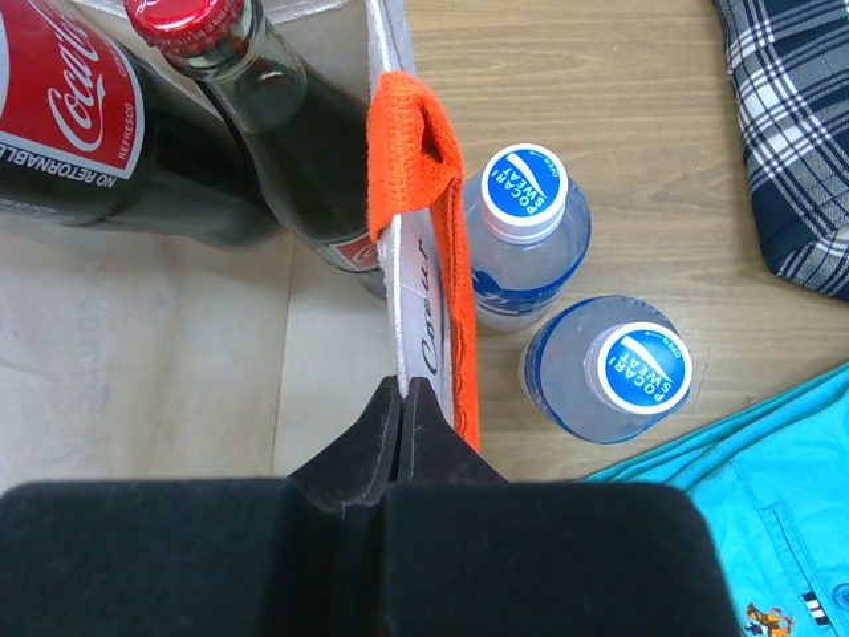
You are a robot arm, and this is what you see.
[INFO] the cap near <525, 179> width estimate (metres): 0.03
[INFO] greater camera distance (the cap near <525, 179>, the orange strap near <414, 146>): cap
